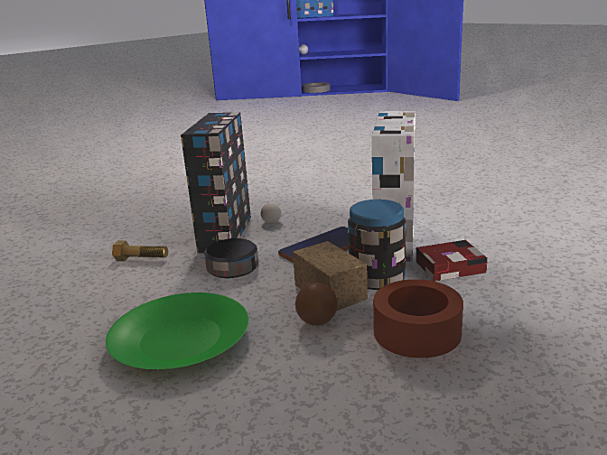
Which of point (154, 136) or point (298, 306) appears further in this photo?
point (154, 136)

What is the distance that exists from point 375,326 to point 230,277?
28.1 centimetres

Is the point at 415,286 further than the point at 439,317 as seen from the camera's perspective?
Yes

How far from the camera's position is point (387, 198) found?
2.994ft

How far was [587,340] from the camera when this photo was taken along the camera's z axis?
0.718 metres

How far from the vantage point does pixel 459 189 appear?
125.4cm

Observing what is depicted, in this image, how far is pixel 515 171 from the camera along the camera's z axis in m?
1.345

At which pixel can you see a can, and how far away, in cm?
(231, 258), 92.0 cm

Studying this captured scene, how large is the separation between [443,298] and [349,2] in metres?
1.916

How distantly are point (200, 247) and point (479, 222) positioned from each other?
508 mm

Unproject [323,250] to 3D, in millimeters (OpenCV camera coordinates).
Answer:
(30, 34, 872)

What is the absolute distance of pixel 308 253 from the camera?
866 millimetres

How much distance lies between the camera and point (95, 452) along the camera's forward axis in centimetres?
59.8

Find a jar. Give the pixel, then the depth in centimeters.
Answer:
[378, 240], 83.2 centimeters

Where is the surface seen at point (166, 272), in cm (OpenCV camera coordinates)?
(-22.2, 7.3, 96.7)

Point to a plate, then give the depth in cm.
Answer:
[177,330], 79.2 cm

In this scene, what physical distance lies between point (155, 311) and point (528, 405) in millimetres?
496

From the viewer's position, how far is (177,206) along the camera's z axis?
125.5cm

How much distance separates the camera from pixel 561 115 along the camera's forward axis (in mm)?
1833

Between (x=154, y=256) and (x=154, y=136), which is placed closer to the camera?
(x=154, y=256)
